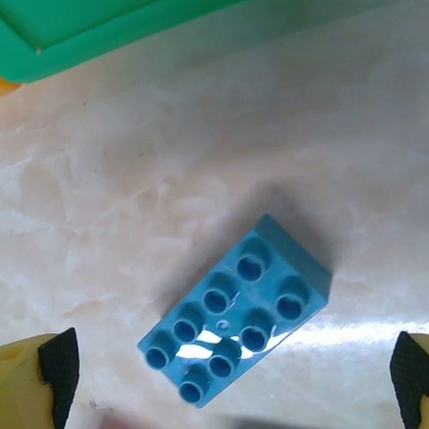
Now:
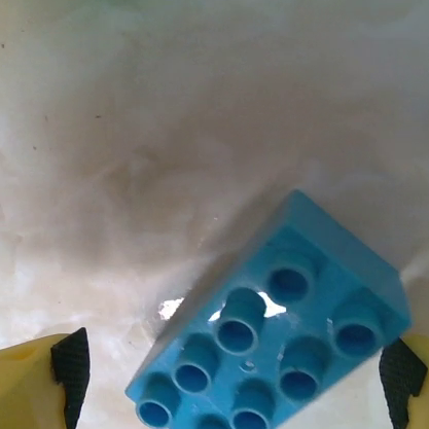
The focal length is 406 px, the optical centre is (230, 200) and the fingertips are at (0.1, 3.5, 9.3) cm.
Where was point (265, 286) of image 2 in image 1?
[236, 270]
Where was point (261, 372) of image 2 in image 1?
[231, 331]
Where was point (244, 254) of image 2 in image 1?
[226, 253]
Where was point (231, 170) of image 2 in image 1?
[226, 198]
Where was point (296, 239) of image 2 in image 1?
[258, 241]
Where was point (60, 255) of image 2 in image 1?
[100, 248]
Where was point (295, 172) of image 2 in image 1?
[267, 202]
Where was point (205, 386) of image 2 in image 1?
[193, 337]
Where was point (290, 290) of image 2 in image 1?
[251, 273]
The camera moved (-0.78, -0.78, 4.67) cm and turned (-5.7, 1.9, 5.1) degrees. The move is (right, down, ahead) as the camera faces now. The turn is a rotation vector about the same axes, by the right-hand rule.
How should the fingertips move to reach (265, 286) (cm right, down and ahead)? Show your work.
Same point in image 1: (236, 270)
Lens distortion: small
Corrected for the turn = (236, 270) rotated by (5.7, -1.9, -5.1) degrees = (227, 229)
Disparity in y = 229 - 286 = -57 px
Pixels from centre = 229 - 200 = 29 px
Depth = (focal length * move down - pixels from centre * move ahead) / disparity = (406 * (-0.78) - 29 * 4.67) / (-57) = (-316.68 - 135.43) / (-57) = -452.11 / (-57) = 7.9 cm
Right of the camera = (x - centre x) * depth / focal length = (265 - 230) * 7.9 / 406 = 0.7 cm
Down from the camera = (y - centre y) * depth / focal length = (286 - 200) * 7.9 / 406 = 1.7 cm
Offset = (right, down, depth) - fingertips = (0.7, 1.7, 7.9) - (0.1, 3.5, 9.3) = (0.6, -1.8, -1.4) cm
Would the fingertips close on that exact spot? no
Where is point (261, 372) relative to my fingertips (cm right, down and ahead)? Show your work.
Same point in image 1: (231, 331)
Lens distortion: small
Corrected for the turn = (231, 331) rotated by (5.7, -1.9, -5.1) degrees = (227, 288)
Disparity in y = 288 - 372 = -84 px
Pixels from centre = 288 - 200 = 88 px
Depth = (focal length * move down - pixels from centre * move ahead) / disparity = (406 * (-0.78) - 88 * 4.67) / (-84) = (-316.68 - 410.96) / (-84) = -727.64 / (-84) = 8.7 cm
Right of the camera = (x - centre x) * depth / focal length = (261 - 230) * 8.7 / 406 = 0.7 cm
Down from the camera = (y - centre y) * depth / focal length = (372 - 200) * 8.7 / 406 = 3.7 cm
Offset = (right, down, depth) - fingertips = (0.7, 3.7, 8.7) - (0.1, 3.5, 9.3) = (0.6, 0.2, -0.6) cm
Would the fingertips close on that exact spot? yes
